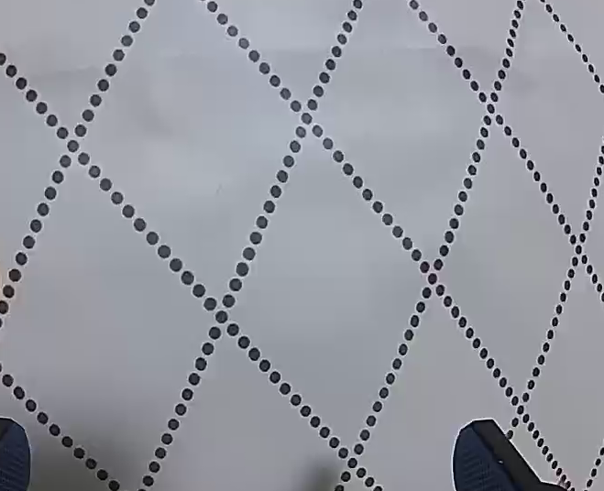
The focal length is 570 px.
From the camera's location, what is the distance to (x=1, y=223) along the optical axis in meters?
0.14

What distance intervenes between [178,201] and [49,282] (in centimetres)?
4.2

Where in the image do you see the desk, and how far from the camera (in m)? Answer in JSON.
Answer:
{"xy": [291, 197], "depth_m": 0.161}

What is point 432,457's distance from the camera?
175 millimetres

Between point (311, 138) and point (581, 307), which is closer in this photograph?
point (311, 138)

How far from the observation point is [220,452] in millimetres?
154

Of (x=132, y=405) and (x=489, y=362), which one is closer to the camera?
(x=132, y=405)

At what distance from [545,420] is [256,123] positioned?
14.7 cm

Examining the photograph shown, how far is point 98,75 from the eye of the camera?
0.477ft

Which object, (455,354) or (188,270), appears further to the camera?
(455,354)

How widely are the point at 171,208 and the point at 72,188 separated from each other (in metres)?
0.03

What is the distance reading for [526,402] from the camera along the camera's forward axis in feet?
0.61

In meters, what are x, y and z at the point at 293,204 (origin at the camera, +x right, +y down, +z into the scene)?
(-0.002, -0.012, 0.161)

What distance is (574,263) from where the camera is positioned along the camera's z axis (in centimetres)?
19.3

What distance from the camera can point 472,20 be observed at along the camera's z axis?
18.1 centimetres

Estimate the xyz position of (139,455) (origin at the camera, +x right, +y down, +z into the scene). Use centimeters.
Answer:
(-4.5, 6.0, 14.7)

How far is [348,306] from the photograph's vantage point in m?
0.17

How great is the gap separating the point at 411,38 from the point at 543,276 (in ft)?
0.31
